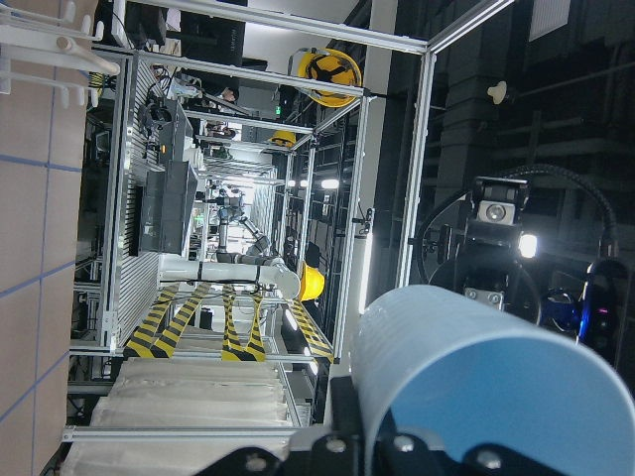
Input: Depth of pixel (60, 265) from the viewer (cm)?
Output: 110.7cm
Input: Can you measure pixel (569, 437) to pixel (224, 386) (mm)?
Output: 2664mm
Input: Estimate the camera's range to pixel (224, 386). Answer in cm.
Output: 262.7cm
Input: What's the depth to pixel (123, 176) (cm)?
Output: 171.0cm
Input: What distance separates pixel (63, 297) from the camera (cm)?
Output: 115.6cm
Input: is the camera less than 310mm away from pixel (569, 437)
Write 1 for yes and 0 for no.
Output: 1
